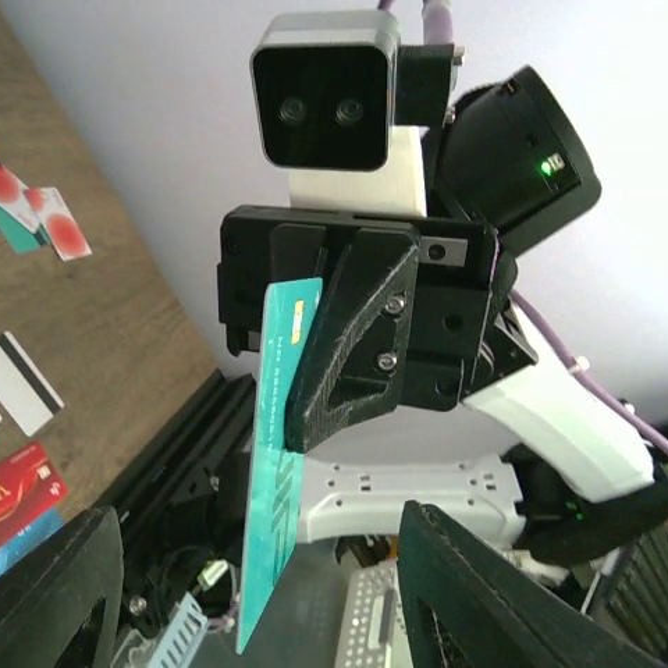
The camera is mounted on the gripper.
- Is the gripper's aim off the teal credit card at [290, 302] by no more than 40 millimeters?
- Yep.
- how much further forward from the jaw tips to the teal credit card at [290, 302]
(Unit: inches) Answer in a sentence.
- Measured along the approach axis, the fingertips are short of the teal credit card at [290, 302] by 1.8 inches.
